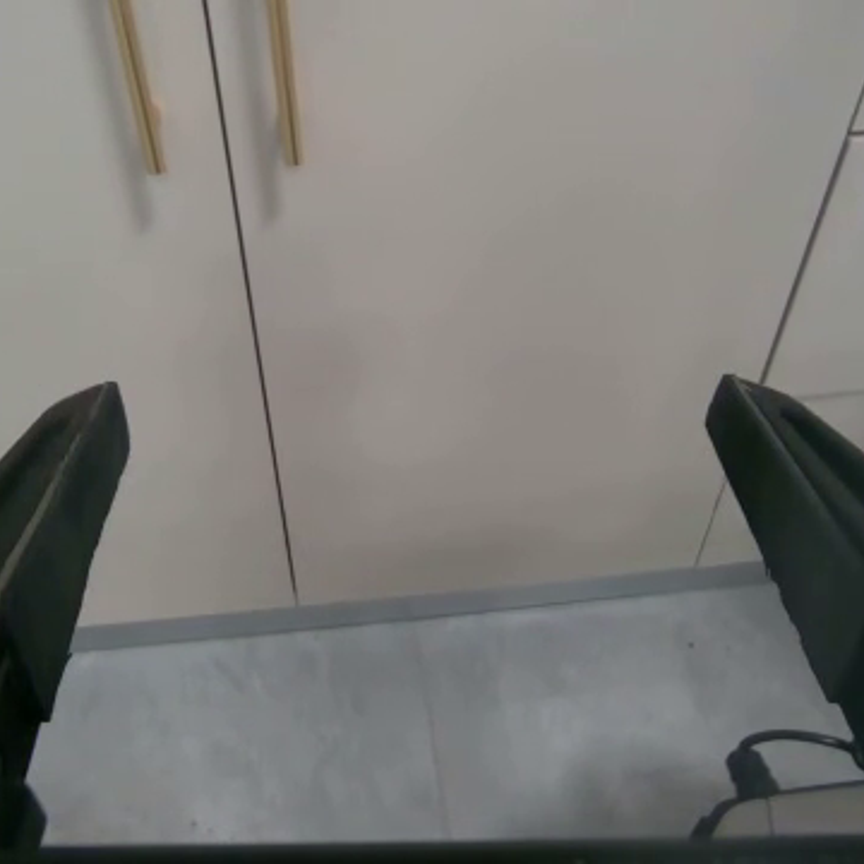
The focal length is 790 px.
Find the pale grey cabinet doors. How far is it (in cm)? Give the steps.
Pixel: (534, 286)
Edges: (262, 301), (783, 301)
Apparent size = 783 - 262 = 521 px
Physical size ~ 39.1 cm
Depth = focal length * physical size / apparent size = 790 * 39.1 / 521 = 59.3 cm
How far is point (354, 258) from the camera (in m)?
0.530
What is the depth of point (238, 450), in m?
0.628
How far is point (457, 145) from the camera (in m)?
0.487
